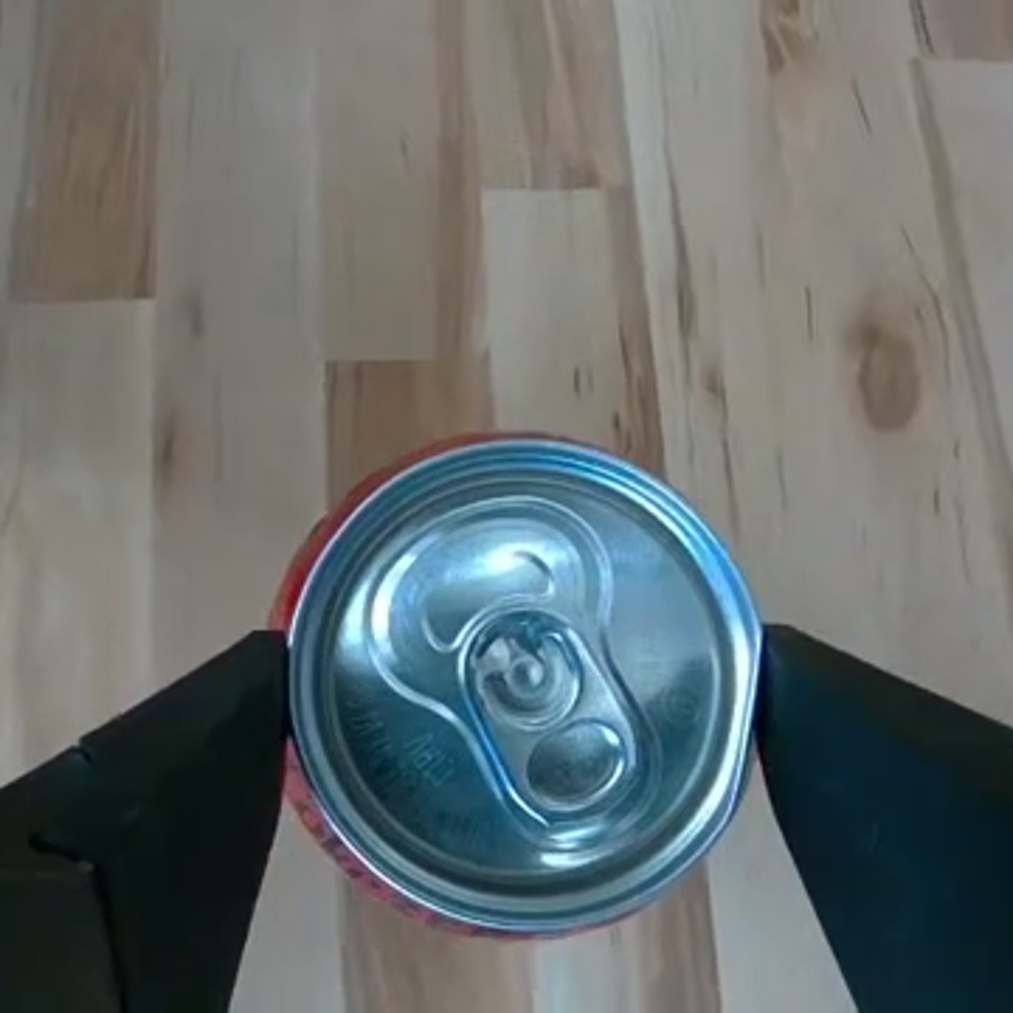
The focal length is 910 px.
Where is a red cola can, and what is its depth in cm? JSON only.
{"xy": [513, 606], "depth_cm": 10.4}
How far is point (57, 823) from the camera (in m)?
0.062
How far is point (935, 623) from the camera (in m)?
0.237
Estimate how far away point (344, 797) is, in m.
0.100
